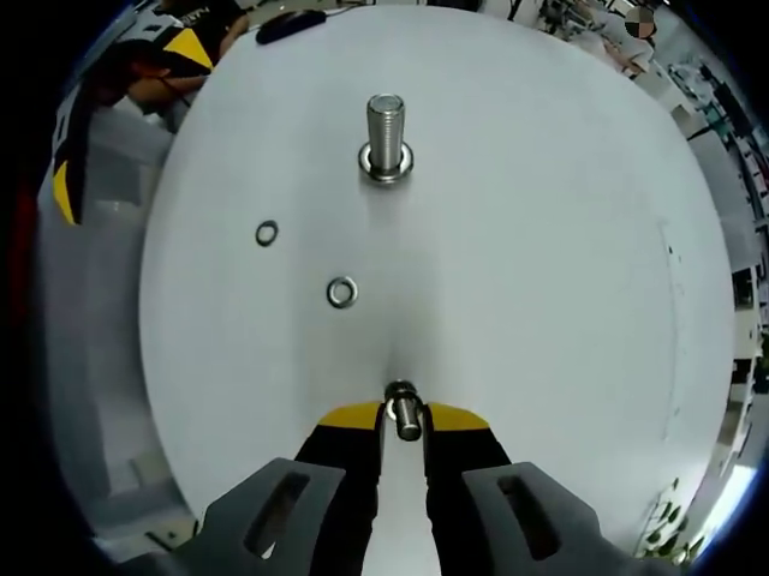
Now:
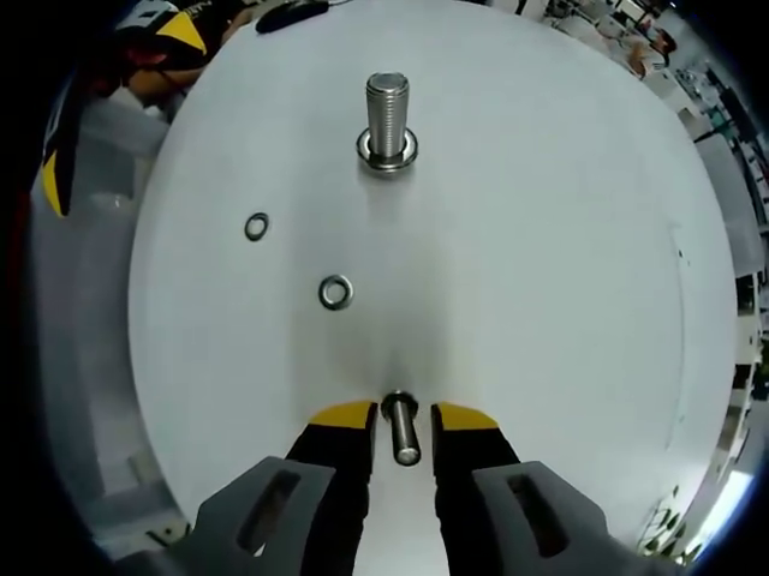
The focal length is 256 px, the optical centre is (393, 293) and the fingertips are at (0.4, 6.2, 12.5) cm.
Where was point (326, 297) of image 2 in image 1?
[333, 297]
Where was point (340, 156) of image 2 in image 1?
[342, 168]
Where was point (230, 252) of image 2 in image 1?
[240, 257]
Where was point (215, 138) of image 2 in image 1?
[219, 146]
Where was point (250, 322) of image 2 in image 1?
[261, 322]
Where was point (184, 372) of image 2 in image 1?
[194, 373]
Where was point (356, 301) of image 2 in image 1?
[360, 301]
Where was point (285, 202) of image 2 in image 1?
[290, 208]
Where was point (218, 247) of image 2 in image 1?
[228, 253]
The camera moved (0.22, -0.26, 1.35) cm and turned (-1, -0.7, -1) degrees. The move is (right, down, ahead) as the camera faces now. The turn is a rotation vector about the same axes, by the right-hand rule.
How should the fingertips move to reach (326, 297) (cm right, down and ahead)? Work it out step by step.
Same point in image 1: (333, 297)
Lens distortion: small
Corrected for the turn = (333, 297) rotated by (1, 0.7, 1) degrees = (336, 292)
Disparity in x = 336 − 326 = 10 px
Pixels from centre = 336 − 393 = -57 px
Depth = (focal length × move right − pixels from centre × move ahead) / disparity = (256 × 0.22 − (-57) × 1.35) / 10 = (56.32 − (-76.95)) / 10 = 133.27 / 10 = 13.3 cm
Right of the camera = (x − centre x) × depth / focal length = (326 − 393) × 13.3 / 256 = -3.5 cm
Down from the camera = (y − centre y) × depth / focal length = (297 − 293) × 13.3 / 256 = 0.2 cm
From the fingertips = (right, down, depth) − fingertips = (-3.5, 0.2, 13.3) − (0.4, 6.2, 12.5) = (-3.9, -6.0, 0.8) cm
Is that point where the fingertips would close? no
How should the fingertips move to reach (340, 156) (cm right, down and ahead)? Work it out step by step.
Same point in image 1: (342, 168)
Lens distortion: too large to triangulate
Depth by eye ≈ 14.8 cm
Right of the camera ≈ -3.4 cm
Down from the camera ≈ -9.0 cm
From the fingertips = (right, down, depth) − fingertips = (-3.4, -9.0, 14.8) − (0.4, 6.2, 12.5) = (-3.8, -15.2, 2.3) cm
Is that point where the fingertips would close? no
